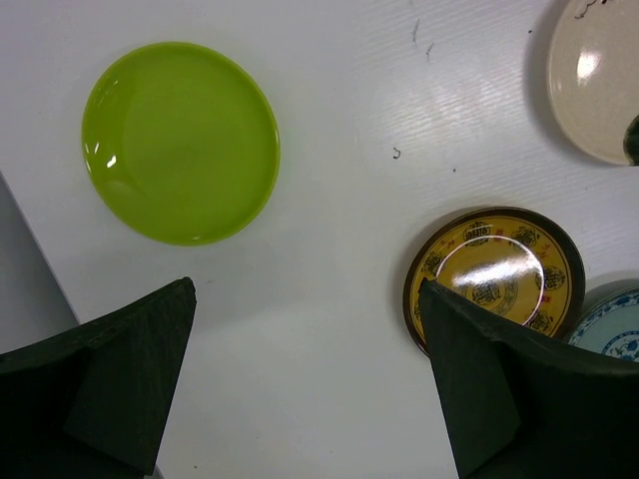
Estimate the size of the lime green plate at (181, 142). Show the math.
True size ~ 15.1 cm
Opposite edges: (180, 43), (180, 243)
Size in the image = 243 - 43 = 200 px
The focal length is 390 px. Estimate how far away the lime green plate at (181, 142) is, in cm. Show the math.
Distance from the camera = focal length * true size / size in the image = 390 * 15.1 / 200 = 29.4 cm
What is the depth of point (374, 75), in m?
0.298
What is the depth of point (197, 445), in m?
0.379
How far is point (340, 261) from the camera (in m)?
0.334
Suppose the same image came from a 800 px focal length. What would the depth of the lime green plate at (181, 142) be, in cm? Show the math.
Distance from the camera = focal length * true size / size in the image = 800 * 15.1 / 200 = 60.4 cm
